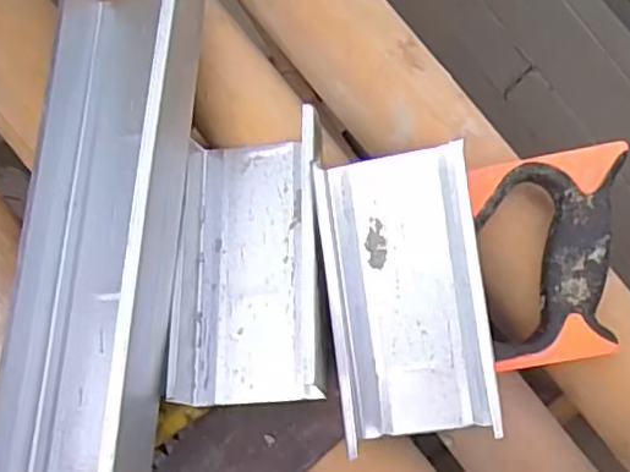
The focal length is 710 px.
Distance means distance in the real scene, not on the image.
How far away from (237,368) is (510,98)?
97.6 centimetres

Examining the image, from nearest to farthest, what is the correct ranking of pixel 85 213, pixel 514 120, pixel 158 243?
pixel 158 243, pixel 85 213, pixel 514 120

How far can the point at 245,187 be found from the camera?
416mm

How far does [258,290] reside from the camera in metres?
0.389

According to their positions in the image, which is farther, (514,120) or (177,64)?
(514,120)

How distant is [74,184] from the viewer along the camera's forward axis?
1.317 ft

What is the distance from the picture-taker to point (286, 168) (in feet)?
1.340

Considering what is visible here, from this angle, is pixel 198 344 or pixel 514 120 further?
pixel 514 120

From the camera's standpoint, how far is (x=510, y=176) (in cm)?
37.9

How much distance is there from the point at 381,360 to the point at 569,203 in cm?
13.3

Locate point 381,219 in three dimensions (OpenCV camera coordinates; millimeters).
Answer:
(36, -9, 385)

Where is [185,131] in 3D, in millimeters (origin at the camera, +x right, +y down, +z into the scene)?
(-69, -56, 382)

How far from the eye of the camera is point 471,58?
1.223 meters

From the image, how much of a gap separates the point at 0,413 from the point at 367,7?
0.964 ft

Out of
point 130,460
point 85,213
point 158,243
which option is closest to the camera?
point 130,460

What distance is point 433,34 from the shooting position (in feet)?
4.105

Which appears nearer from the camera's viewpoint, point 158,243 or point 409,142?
point 158,243

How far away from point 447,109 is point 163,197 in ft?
0.559

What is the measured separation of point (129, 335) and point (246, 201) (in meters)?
0.114

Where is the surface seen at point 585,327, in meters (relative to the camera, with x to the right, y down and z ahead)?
(0.145, 0.049, 0.371)

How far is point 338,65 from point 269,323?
15.9 cm

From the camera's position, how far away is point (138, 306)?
1.113 ft

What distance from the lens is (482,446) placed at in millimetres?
412
